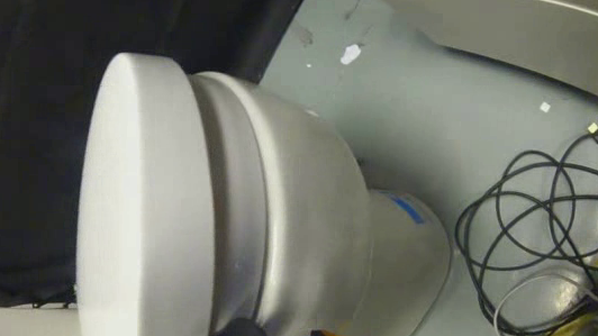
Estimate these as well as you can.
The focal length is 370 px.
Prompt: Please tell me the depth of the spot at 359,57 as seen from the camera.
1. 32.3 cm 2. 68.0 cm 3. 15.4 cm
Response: 2. 68.0 cm

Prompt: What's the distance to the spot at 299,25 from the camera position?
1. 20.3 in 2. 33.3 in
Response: 2. 33.3 in

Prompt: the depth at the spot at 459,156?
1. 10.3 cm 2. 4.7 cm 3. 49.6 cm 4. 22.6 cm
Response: 3. 49.6 cm

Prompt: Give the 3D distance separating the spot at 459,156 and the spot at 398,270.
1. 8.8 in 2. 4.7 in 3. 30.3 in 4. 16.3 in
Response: 1. 8.8 in

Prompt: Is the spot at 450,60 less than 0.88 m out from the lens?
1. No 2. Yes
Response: 2. Yes

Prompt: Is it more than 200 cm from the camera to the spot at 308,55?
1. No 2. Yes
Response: 1. No

